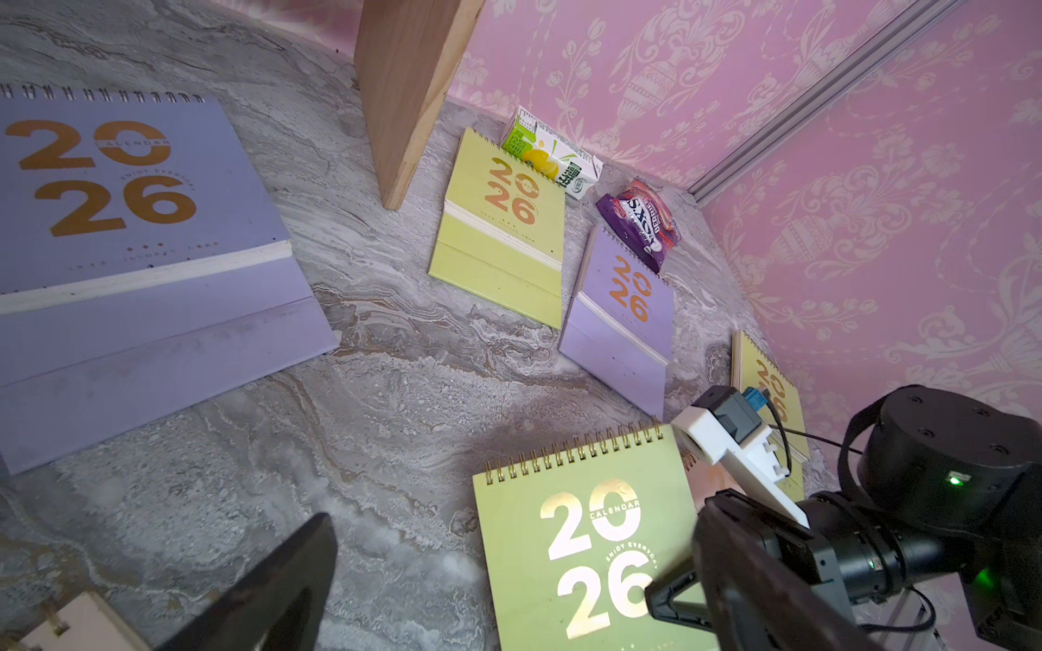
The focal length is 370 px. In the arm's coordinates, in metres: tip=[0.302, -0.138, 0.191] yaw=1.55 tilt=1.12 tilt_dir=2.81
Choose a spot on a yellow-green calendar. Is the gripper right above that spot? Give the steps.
Yellow-green calendar: at (584, 507)
Spot straight below the gripper: (363, 550)
Offset right in the image ≈ 0.132 m
Offset up in the image ≈ 0.024 m
Image right, in the arm's axes = (cos(yaw), sin(yaw)) = (cos(1.55), sin(1.55)) = (0.021, 1.000)
Image up, in the arm's axes = (-sin(yaw), cos(yaw)) = (-1.000, 0.021)
Move = offset right × image right + offset up × image up = 0.132 × (0.021, 1.000) + 0.024 × (-1.000, 0.021) = (-0.021, 0.133) m
New position = tip + move = (0.302, -0.138) + (-0.021, 0.133) = (0.281, -0.005) m
Distance to move = √((-0.021)² + 0.133²) = 0.135 m
Lined up (within 0.02 m)? 0.135 ≥ 0.02, so no
